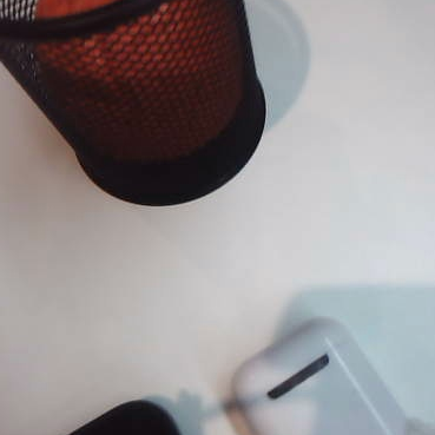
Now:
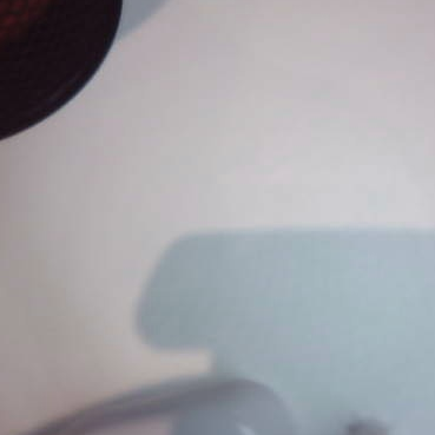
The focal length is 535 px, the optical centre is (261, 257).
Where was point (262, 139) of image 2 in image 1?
[353, 190]
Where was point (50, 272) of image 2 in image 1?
[232, 277]
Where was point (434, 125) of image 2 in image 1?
out of view
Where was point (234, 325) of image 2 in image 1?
[346, 303]
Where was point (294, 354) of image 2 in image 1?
[384, 318]
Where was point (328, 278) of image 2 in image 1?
[402, 272]
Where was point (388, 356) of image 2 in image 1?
out of view
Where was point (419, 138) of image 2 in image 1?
out of view
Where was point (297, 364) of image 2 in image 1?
[387, 324]
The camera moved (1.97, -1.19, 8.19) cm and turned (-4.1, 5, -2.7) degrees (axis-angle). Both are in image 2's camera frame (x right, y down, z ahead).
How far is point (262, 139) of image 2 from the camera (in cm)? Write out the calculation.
Same point in image 1: (353, 190)
Lens distortion: small
Corrected for the turn = (353, 190) rotated by (4.1, -5, 2.7) degrees = (310, 155)
Shift in x = 310 − 262 = 48 px
Pixels from centre = 310 − 261 = 49 px
Depth = (focal length × move right − pixels from centre × move ahead) / shift = (535 × 1.97 − 49 × 8.19) / 48 = (1053.95 − 401.31) / 48 = 652.64 / 48 = 13.6 cm
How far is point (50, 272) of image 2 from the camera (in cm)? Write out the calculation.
Same point in image 1: (232, 277)
Lens distortion: small
Corrected for the turn = (232, 277) rotated by (4.1, -5, 2.7) degrees = (185, 236)
Shift in x = 185 − 50 = 135 px
Pixels from centre = 185 − 261 = -76 px
Depth = (focal length × move right − pixels from centre × move ahead) / shift = (535 × 1.97 − (-76) × 8.19) / 135 = (1053.95 − (-622.44)) / 135 = 1676.39 / 135 = 12.4 cm
